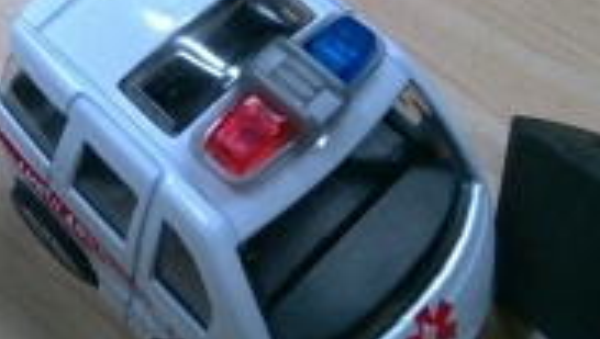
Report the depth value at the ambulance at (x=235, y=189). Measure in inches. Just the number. 2.6
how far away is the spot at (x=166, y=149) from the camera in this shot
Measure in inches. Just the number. 2.6
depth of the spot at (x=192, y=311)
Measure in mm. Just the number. 75
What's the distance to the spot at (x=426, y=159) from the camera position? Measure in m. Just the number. 0.085
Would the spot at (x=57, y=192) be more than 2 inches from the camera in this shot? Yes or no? Yes.
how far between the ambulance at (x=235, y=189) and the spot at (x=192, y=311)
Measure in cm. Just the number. 1.7
